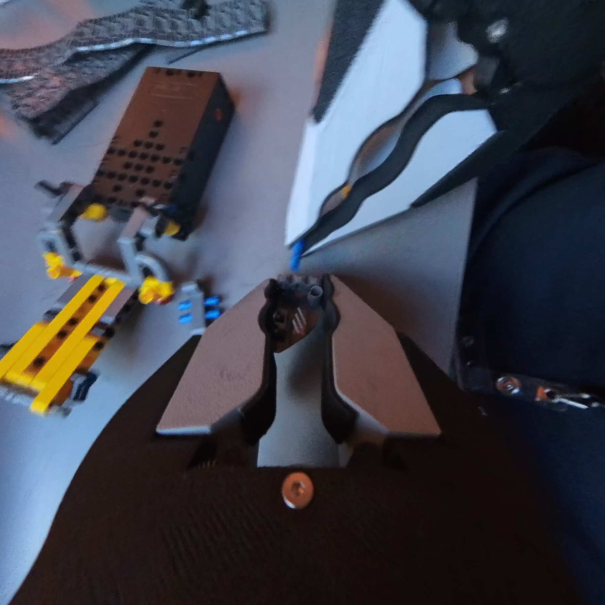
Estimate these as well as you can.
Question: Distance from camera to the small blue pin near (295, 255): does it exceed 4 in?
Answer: yes

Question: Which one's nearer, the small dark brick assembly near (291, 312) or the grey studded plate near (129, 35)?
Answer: the small dark brick assembly

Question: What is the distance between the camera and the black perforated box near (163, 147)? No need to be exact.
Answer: 6 in

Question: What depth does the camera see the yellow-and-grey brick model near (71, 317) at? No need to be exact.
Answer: 6 in

